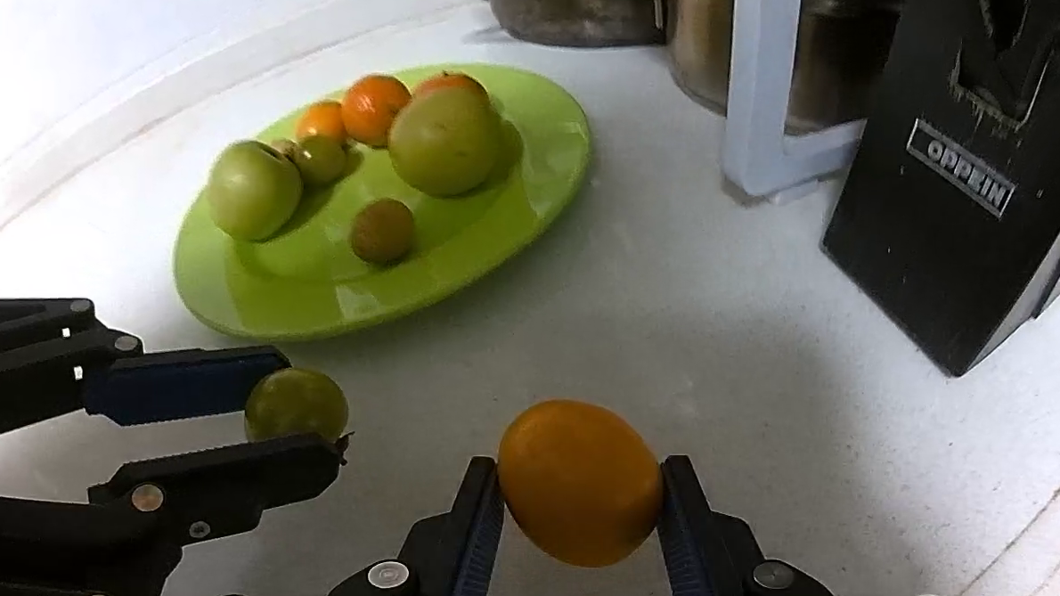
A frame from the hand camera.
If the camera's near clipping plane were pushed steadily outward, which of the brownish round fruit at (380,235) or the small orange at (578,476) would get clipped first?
The small orange
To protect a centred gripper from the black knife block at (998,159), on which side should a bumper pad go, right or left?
Right
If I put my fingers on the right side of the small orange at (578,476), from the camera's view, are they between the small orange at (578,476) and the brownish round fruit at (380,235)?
No
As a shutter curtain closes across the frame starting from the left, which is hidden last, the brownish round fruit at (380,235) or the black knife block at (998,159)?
The black knife block
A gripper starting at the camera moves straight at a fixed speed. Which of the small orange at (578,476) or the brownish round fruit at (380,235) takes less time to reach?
The small orange
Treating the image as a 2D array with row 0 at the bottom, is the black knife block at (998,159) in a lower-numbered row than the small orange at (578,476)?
No
